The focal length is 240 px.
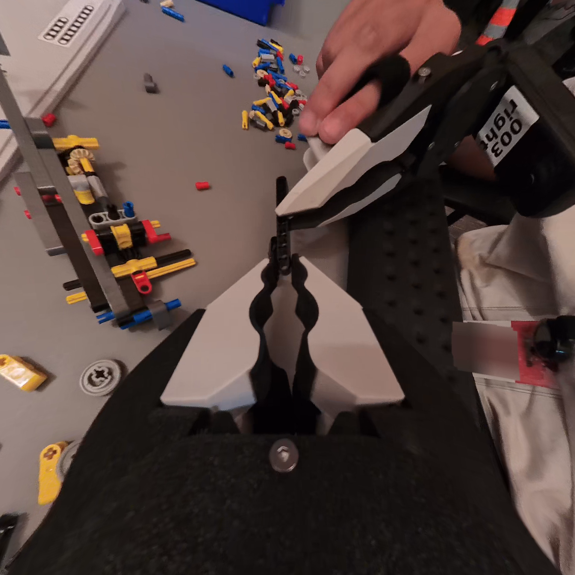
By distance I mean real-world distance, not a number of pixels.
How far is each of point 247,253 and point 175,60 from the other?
23.4 cm

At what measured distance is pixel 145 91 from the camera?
0.727 ft

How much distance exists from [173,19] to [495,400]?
50.3cm

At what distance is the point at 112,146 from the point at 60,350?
157 mm

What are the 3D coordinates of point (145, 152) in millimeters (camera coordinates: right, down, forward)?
(-116, -110, 197)

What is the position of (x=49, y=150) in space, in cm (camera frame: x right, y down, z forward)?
(-14.8, -8.6, 15.0)

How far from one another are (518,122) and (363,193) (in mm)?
96

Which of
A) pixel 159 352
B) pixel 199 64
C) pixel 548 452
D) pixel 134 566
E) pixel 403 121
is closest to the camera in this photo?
pixel 134 566

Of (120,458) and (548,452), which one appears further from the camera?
(548,452)

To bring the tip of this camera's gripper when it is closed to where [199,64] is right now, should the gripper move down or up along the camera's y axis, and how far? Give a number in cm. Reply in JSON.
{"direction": "up", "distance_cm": 22.2}

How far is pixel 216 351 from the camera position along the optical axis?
78 millimetres

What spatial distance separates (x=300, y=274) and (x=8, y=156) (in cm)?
21.3

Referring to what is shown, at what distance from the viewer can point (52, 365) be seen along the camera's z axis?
12.9 centimetres

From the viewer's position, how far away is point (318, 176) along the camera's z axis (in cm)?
13.9

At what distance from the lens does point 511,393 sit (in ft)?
0.634

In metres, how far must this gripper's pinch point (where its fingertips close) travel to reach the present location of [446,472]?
0.120

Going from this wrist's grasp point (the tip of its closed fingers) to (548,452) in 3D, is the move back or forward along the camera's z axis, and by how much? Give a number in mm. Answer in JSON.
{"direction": "forward", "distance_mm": 25}

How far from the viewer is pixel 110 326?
144mm

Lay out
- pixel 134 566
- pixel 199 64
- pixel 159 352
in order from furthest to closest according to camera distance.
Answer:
pixel 199 64, pixel 159 352, pixel 134 566

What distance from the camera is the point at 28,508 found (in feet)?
0.355

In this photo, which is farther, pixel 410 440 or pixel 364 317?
pixel 364 317

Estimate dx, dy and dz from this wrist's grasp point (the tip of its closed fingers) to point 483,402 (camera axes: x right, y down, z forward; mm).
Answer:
(156, 106, 40)

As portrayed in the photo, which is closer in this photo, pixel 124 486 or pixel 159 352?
pixel 124 486

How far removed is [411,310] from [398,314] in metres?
0.013

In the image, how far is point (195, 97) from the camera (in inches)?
9.29

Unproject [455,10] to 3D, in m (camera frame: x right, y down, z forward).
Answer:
(0.815, -1.345, 1.169)

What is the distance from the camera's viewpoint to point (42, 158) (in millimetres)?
147
